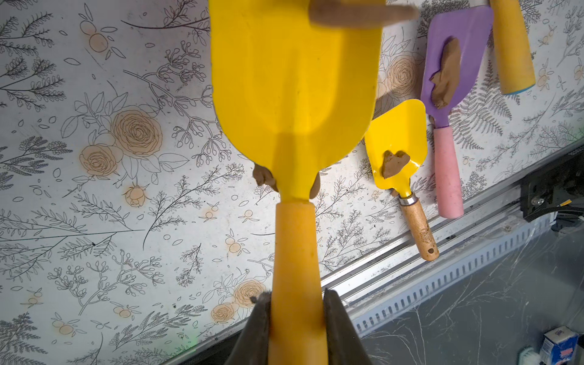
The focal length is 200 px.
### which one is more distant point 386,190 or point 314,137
Point 386,190

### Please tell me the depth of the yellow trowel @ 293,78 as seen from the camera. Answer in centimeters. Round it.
10cm

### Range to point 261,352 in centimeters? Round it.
6cm

